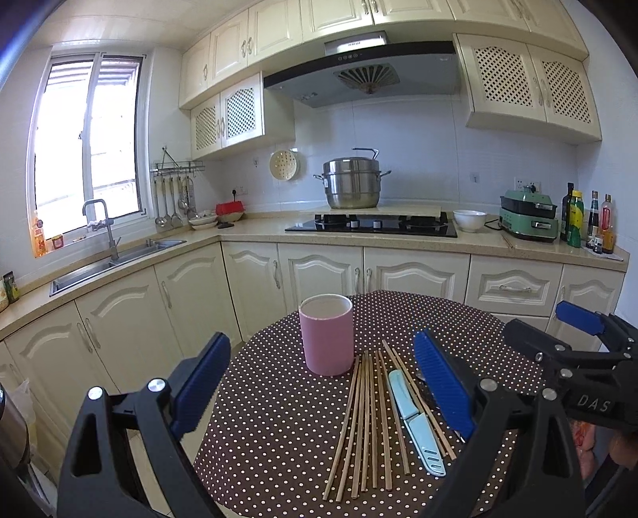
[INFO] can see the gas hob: yes
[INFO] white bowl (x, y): (469, 219)
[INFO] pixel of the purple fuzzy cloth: not in view
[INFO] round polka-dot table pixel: (459, 319)
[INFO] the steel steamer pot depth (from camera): 37.7 inches
